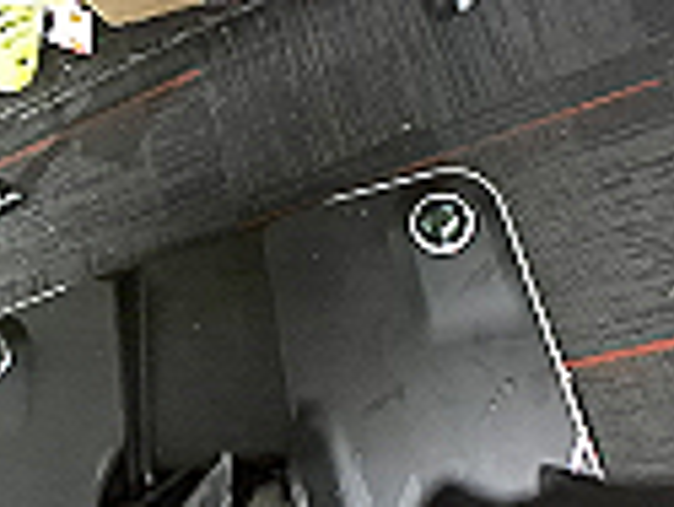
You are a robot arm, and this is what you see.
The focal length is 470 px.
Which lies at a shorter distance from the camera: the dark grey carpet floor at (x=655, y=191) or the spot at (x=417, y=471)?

The spot at (x=417, y=471)

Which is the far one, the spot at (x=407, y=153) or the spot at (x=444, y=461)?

The spot at (x=407, y=153)

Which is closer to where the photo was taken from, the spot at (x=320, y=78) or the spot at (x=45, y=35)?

The spot at (x=45, y=35)

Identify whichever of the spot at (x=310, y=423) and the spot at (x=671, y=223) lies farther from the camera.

The spot at (x=671, y=223)

